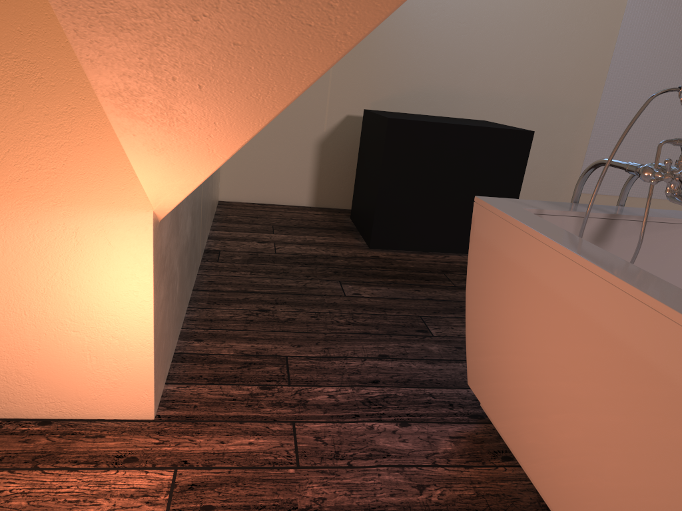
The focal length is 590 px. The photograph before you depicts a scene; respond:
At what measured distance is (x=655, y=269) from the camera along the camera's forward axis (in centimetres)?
175

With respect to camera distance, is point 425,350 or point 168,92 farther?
point 425,350

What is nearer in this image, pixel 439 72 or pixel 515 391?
pixel 515 391

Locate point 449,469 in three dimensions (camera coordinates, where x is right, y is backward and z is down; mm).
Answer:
(292, -1581, 510)

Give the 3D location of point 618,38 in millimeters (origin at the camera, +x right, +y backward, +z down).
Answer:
(2067, -4397, -1796)

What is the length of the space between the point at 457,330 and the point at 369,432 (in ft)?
2.96

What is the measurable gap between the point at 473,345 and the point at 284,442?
62 centimetres

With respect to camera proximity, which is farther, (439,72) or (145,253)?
(439,72)

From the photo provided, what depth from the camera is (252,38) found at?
0.70m

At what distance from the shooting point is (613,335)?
107cm

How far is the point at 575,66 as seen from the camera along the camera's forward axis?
4432 millimetres

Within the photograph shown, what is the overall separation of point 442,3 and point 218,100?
383cm

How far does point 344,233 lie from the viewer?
3.84m

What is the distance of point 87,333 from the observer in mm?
1523

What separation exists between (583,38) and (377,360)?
11.4 feet

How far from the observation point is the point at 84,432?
61.9 inches

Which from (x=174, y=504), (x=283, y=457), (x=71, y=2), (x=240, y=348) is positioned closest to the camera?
(x=71, y=2)

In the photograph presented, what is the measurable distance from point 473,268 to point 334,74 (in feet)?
9.50

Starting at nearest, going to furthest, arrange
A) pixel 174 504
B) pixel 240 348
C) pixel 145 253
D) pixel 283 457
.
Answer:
pixel 174 504
pixel 145 253
pixel 283 457
pixel 240 348

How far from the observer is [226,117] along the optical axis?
91 cm

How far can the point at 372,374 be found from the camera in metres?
2.04

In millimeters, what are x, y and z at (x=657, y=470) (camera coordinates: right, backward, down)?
(514, -957, 310)

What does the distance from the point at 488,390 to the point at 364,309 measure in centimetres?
100
